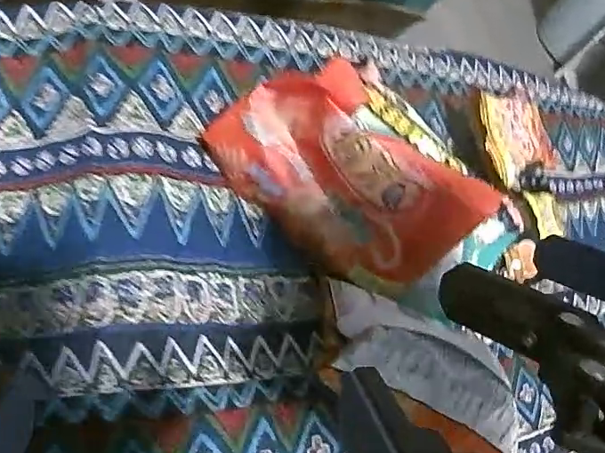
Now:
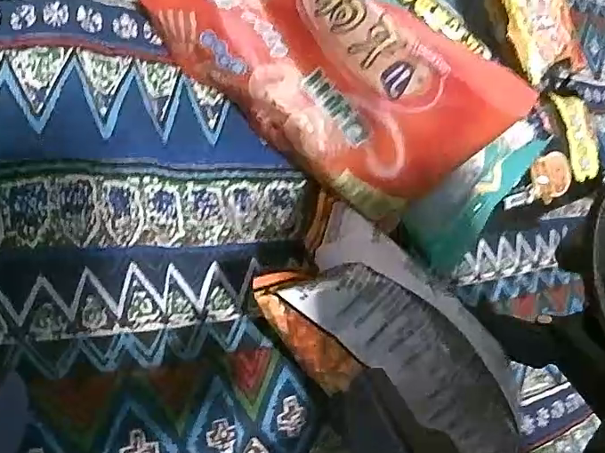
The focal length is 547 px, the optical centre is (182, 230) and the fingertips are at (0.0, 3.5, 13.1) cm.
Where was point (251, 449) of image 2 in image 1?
out of view
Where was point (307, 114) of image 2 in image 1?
[327, 224]
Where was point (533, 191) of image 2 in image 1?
[508, 273]
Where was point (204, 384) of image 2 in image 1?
[254, 423]
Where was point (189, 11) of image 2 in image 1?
[241, 147]
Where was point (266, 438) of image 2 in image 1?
out of view
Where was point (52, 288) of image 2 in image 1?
[147, 351]
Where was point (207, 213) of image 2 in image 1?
[255, 300]
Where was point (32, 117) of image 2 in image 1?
[130, 228]
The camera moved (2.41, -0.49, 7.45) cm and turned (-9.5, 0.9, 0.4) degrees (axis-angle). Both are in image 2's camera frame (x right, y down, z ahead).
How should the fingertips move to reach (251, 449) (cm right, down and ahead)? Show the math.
Match in image 1: out of view, so can't triangulate
Depth ≈ 19.7 cm
Right of the camera ≈ 2.6 cm
Down from the camera ≈ 8.4 cm
From the fingertips = (right, down, depth) − fingertips = (2.6, 8.4, 19.7) − (0.0, 3.5, 13.1) = (2.6, 4.9, 6.6) cm
If I closed now, would that point be between the fingertips? no
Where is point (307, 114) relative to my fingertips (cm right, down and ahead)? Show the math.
Match in image 1: (327, 224)
Lens distortion: too large to triangulate
Depth ≈ 21.2 cm
Right of the camera ≈ 5.0 cm
Down from the camera ≈ -4.7 cm
From the fingertips = (right, down, depth) − fingertips = (5.0, -4.7, 21.2) − (0.0, 3.5, 13.1) = (5.0, -8.2, 8.1) cm
If I closed now, would that point be between the fingertips? no
